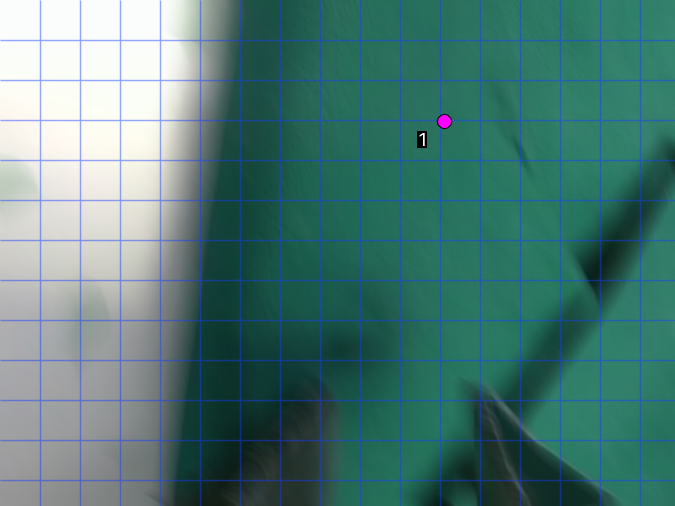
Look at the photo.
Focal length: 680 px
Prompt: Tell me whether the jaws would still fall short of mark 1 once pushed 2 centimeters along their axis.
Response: Yes

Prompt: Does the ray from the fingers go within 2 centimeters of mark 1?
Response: No

